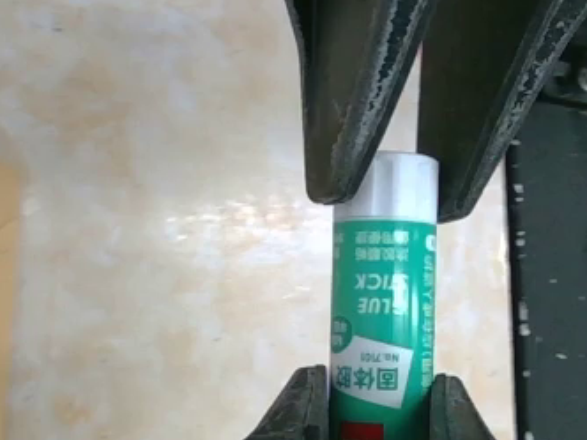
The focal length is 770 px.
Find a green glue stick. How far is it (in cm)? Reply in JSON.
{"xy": [389, 216], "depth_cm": 13.3}
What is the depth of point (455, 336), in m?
0.375
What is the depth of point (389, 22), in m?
0.114
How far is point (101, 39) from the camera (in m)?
0.325
